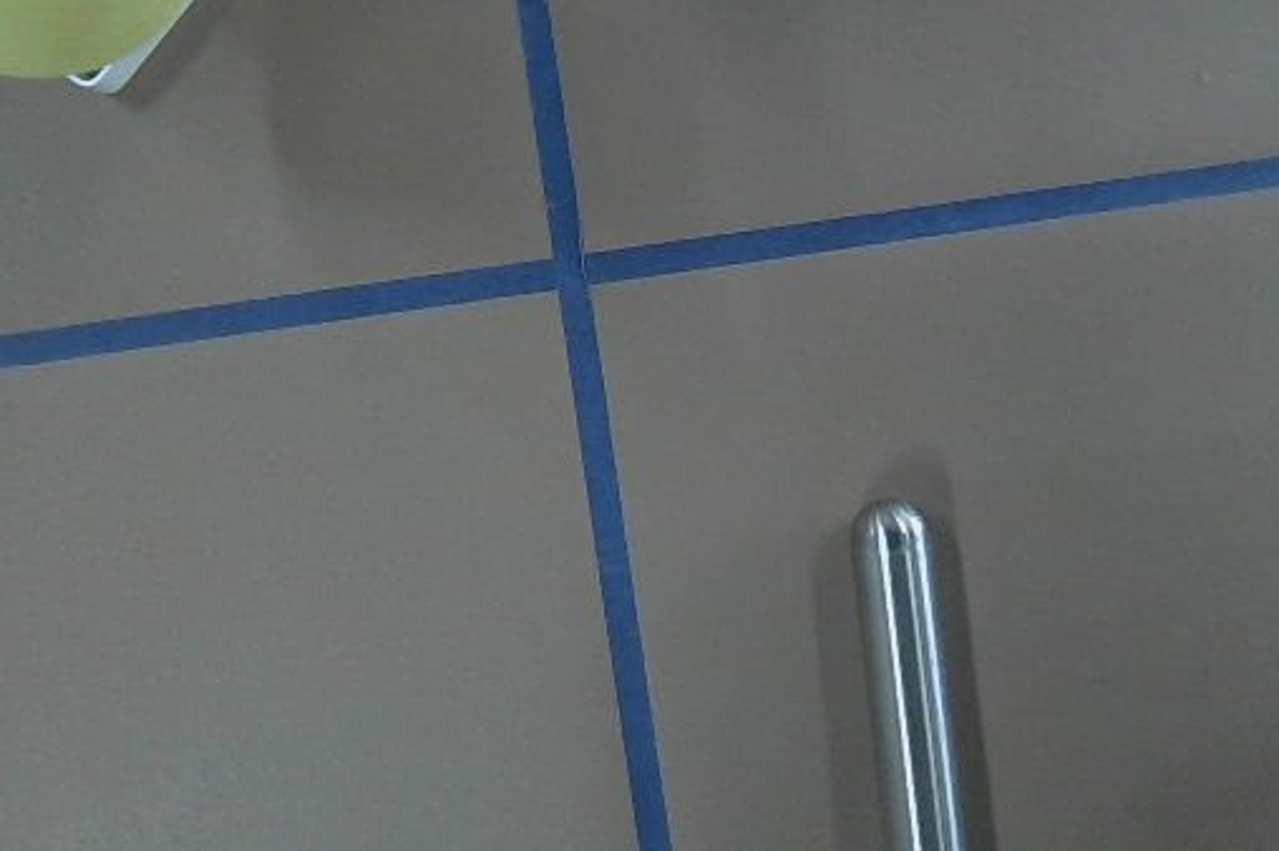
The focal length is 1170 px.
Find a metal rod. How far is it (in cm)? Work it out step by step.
Position in the image: (912, 726)
Edge pixels: (871, 708), (948, 700)
Apparent size = √((948 - 871)² + (708 - 700)²) = 77 px
Actual size ≈ 2.4 cm
Distance = focal length × actual size / apparent size = 1170 × 2.4 / 77 = 36.5 cm
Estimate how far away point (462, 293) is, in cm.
35.8
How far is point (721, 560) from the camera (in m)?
0.365
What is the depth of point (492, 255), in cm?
35.8
